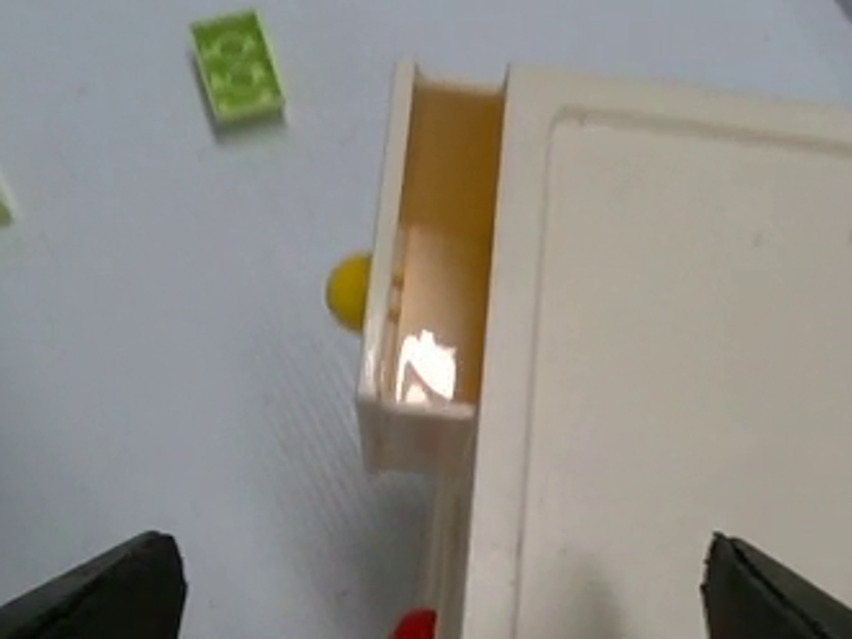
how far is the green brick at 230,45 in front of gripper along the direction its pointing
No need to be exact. 0.34 m
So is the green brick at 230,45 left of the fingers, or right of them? left
